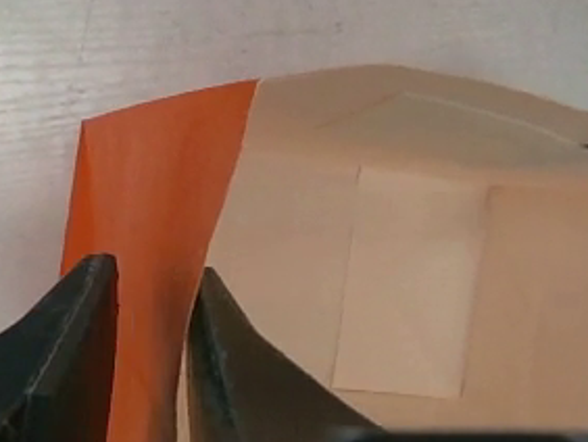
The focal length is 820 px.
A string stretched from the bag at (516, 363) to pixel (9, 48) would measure 10.9 inches.
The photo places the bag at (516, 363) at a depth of 16.1 inches.
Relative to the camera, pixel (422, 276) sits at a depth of 16.0 inches.
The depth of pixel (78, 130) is 14.3 inches.
